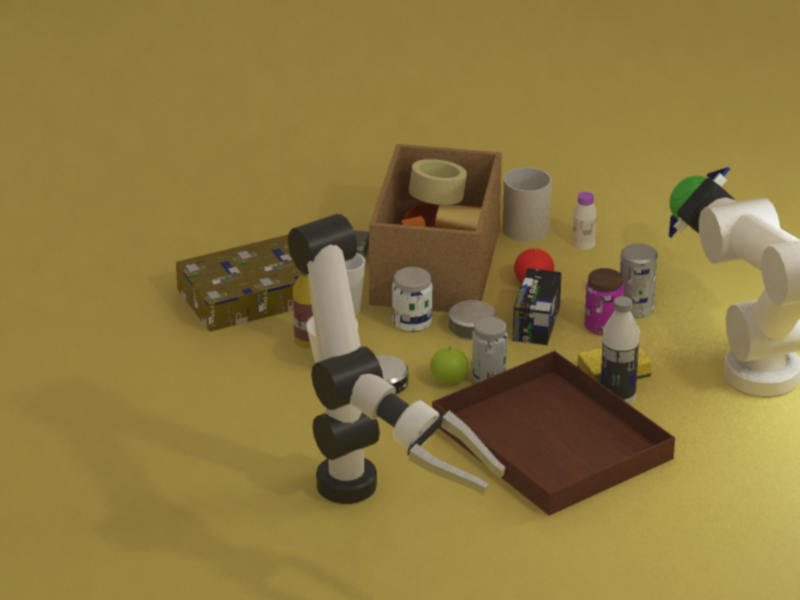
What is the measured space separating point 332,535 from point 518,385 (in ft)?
1.704

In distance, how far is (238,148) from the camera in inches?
200.36

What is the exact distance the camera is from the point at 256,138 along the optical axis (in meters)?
5.124

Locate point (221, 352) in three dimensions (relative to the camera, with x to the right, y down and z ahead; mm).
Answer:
(-315, 93, 4472)

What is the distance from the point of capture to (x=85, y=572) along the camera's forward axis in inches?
155.68

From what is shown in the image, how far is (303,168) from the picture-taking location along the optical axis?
5022 mm

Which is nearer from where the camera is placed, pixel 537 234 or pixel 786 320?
pixel 786 320

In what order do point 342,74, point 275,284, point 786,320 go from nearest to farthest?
point 786,320 < point 275,284 < point 342,74

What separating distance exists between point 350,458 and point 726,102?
1.554m

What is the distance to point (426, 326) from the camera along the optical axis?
452.8 cm

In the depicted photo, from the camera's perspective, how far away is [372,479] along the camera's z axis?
4.106m

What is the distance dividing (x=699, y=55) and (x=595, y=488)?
62.67 inches

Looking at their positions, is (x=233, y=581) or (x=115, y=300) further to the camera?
(x=115, y=300)

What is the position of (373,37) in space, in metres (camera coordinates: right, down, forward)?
(-0.058, -0.570, 5.504)

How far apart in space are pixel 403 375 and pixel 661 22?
5.025 feet

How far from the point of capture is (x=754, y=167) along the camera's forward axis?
503.0 cm

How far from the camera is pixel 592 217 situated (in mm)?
4734
